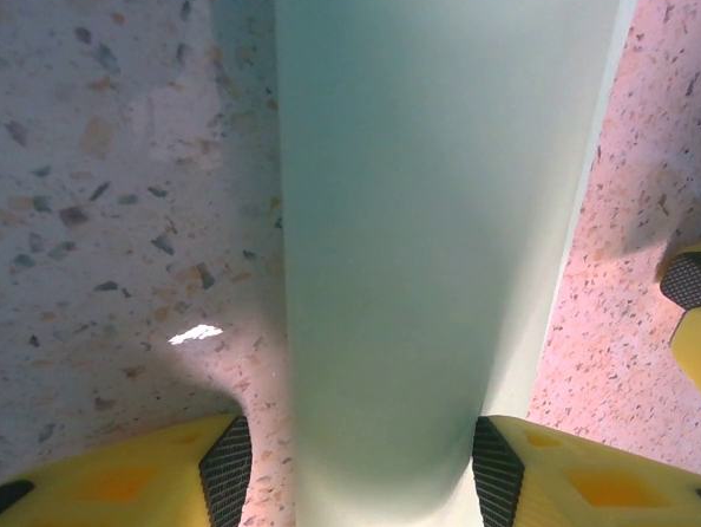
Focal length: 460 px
Report the depth value at the point at (264,103). 70 mm.
The paper seen at (437,160) is how far from the point at (503,143)? 16 mm.
What distance is the paper seen at (437,160) from the camera at? 84 mm.
Camera distance of the point at (175,141)? 66 mm.
I need to know: is the point at (503,143) nearer the camera than the point at (666,435) is? (yes/no) Yes.
